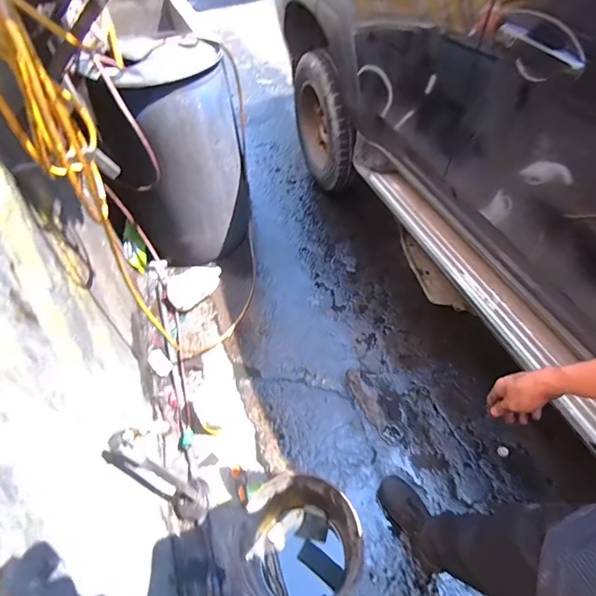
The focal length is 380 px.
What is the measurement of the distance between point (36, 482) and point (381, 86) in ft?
4.829

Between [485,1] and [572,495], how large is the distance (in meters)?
1.609

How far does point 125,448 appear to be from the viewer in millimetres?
829

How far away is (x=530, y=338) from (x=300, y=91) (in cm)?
165.3

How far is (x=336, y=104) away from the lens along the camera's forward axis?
167.9 centimetres

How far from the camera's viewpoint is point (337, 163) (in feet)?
6.329

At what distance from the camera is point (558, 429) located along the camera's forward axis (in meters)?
1.269

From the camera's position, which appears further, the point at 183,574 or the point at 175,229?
the point at 175,229

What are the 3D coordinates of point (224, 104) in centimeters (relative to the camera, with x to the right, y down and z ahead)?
(-30.0, -78.9, 154.3)

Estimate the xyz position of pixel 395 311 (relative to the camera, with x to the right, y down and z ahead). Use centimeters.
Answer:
(43.5, 6.1, 168.5)

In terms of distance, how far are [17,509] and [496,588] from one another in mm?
737

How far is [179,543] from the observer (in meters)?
1.121

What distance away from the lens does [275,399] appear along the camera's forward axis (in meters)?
1.451

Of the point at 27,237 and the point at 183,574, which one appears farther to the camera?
the point at 183,574

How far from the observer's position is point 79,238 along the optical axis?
1224 millimetres

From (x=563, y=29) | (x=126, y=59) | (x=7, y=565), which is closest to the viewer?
(x=7, y=565)

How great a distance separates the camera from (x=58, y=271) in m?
0.962

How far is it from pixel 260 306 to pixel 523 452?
1153 mm

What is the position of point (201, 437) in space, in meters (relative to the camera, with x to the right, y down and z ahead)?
(-0.338, 0.490, 1.330)

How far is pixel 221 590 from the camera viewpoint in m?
1.071

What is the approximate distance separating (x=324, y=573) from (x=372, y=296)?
107.0 centimetres

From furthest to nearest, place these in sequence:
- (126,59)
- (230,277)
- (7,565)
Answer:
(230,277)
(126,59)
(7,565)

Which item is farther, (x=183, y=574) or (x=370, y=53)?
(x=370, y=53)
